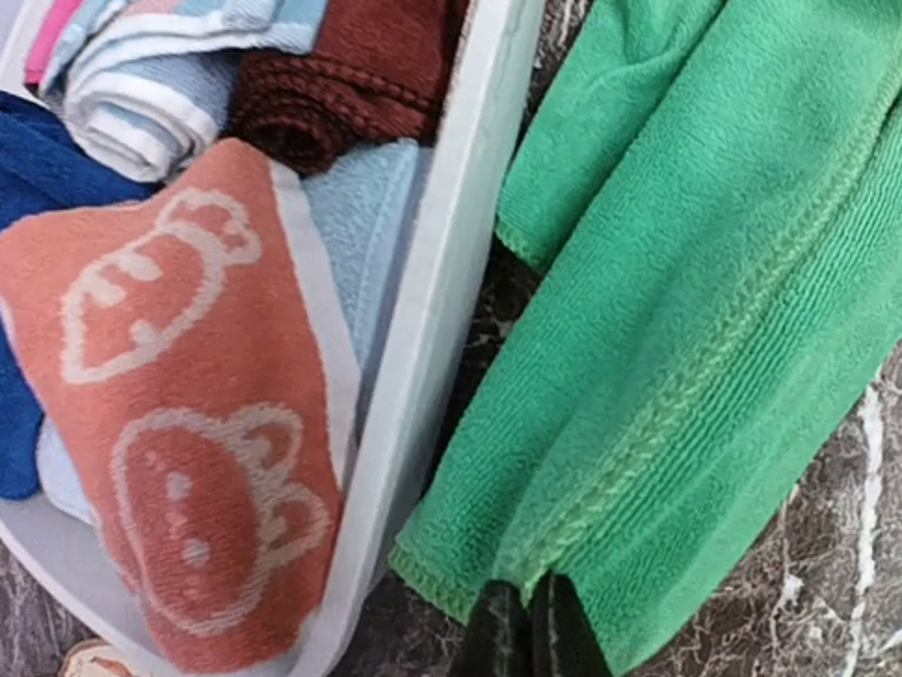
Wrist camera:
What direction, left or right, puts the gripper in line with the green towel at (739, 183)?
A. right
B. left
A.
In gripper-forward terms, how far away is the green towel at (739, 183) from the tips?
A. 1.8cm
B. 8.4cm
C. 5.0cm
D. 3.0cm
B.
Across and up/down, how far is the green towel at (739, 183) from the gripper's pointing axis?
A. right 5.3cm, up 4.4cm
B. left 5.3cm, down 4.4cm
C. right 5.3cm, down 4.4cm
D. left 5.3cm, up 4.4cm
A.
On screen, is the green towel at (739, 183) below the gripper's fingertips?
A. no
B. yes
A.
